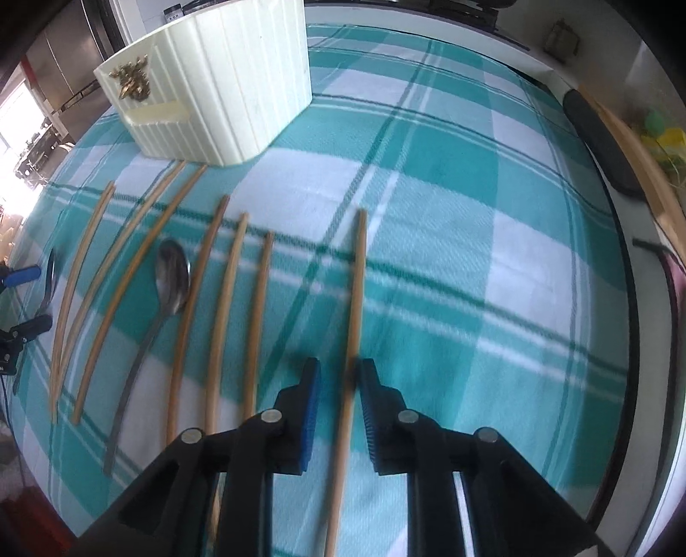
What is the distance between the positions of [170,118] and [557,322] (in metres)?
0.303

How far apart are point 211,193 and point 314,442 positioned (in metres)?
0.174

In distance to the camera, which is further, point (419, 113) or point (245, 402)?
point (419, 113)

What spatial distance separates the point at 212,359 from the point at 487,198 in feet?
0.678

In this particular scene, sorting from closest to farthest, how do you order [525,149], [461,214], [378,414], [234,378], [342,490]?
1. [378,414]
2. [342,490]
3. [234,378]
4. [461,214]
5. [525,149]

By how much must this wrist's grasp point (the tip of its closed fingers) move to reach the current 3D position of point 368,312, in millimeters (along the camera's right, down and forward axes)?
(14, -28, 5)

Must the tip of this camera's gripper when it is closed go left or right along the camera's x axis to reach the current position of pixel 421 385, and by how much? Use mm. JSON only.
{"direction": "right", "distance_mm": 40}

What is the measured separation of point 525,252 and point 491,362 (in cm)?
8.2

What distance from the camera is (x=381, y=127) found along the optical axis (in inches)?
7.29

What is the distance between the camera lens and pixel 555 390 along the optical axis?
11.4 centimetres

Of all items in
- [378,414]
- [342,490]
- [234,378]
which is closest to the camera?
[378,414]

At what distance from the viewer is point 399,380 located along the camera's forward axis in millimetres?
123

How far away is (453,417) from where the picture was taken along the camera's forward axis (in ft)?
0.376

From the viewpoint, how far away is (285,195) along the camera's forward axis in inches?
6.36

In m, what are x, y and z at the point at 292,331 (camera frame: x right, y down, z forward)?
(-0.023, 0.018, 0.132)

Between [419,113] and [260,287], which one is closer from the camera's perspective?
[260,287]

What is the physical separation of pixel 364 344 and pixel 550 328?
123mm

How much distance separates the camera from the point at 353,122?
188 mm

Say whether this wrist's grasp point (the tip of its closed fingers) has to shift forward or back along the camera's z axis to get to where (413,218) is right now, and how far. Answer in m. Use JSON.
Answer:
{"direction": "forward", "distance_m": 0.024}

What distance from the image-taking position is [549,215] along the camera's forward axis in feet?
0.513

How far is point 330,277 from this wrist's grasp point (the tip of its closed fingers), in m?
0.048

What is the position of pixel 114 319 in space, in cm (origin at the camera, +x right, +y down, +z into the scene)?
(-15.6, 1.6, 13.5)

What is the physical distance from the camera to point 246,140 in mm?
158

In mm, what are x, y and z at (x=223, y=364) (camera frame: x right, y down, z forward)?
(-61, 36, 127)

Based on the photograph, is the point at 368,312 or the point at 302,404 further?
the point at 368,312

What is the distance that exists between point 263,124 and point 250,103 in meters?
0.025

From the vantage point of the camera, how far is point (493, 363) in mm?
123
